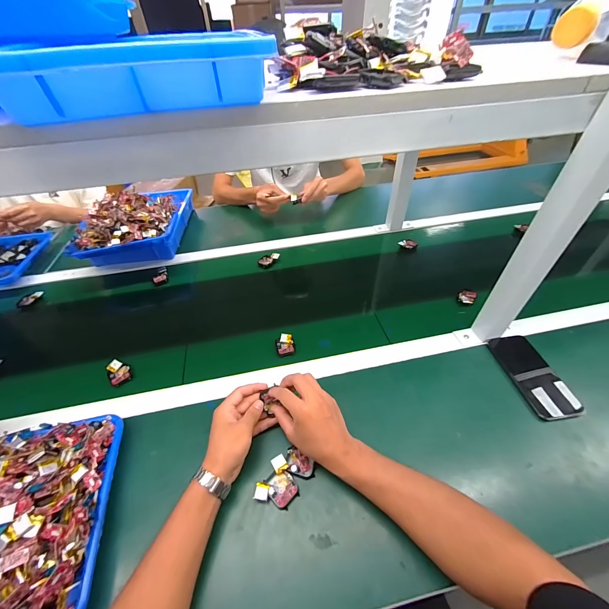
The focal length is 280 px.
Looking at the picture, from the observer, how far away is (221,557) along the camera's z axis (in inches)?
13.76

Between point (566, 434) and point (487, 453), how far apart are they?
0.425 ft

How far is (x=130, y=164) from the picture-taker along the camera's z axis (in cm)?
28.9

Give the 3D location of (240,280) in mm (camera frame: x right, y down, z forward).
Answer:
(-189, -70, 840)

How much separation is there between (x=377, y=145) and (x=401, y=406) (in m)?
0.393

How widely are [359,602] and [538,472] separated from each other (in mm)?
298

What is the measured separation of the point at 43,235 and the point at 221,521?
96.2 cm

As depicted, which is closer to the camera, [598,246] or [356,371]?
[356,371]

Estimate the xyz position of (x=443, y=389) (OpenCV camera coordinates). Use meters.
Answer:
(0.238, 0.146, 0.489)

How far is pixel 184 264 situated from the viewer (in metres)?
0.783

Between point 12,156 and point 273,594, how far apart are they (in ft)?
1.706

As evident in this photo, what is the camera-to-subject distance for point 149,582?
0.296 meters

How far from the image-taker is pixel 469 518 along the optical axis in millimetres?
312

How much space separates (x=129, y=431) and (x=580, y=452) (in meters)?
0.679

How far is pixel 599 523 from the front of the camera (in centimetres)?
36.5

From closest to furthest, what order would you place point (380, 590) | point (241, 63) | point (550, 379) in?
point (241, 63), point (380, 590), point (550, 379)

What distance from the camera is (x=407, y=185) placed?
0.754m

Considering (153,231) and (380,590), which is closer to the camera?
(380,590)

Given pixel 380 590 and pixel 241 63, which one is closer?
pixel 241 63

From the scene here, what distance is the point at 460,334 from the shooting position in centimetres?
56.9

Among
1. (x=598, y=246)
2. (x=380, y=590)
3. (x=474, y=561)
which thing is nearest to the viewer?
(x=474, y=561)

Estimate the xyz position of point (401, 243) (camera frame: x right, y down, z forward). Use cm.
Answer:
(27.0, -16.9, 79.0)

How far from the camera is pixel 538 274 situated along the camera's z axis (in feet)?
1.442
